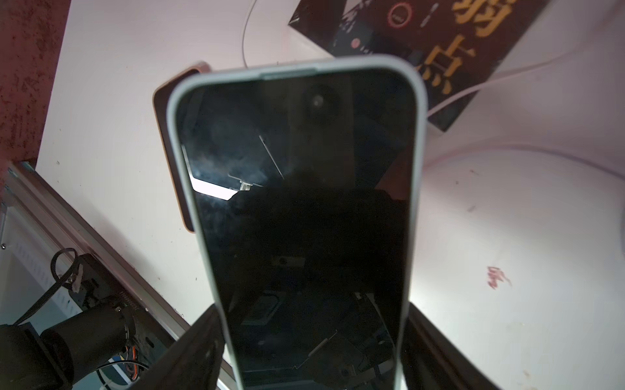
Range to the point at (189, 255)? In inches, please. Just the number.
9.9
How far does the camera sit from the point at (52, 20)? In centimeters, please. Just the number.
29.2
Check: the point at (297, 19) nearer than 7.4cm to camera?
No
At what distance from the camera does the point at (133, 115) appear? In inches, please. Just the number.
10.2
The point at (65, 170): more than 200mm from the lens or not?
Yes
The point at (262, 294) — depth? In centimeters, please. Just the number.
8.3
